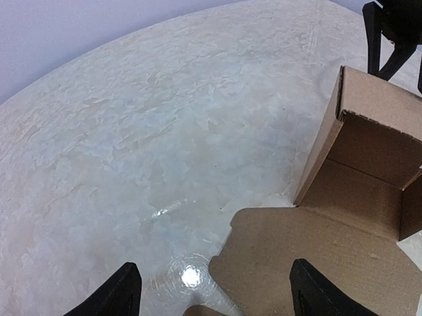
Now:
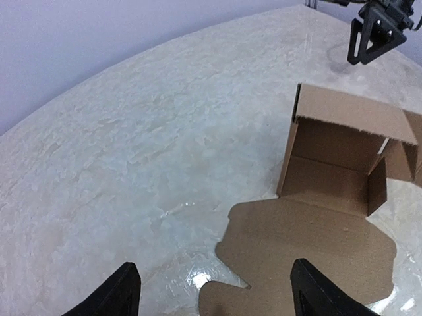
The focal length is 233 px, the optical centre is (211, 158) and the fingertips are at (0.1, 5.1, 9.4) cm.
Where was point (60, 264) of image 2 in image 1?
[30, 270]
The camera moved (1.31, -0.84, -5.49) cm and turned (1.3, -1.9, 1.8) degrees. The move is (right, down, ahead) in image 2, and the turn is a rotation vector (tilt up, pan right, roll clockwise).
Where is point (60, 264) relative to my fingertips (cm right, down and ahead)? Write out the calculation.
In image 1: (30, 270)
Lens distortion: too large to triangulate
Depth by eye ~ 22.4 cm
Right of the camera ~ -18.7 cm
Down from the camera ~ 13.2 cm
From the fingertips = (right, down, depth) - fingertips = (-18.7, 13.2, 22.4) - (0.1, 5.1, 9.4) = (-18.8, 8.1, 13.0) cm
Is that point where the fingertips would close? no
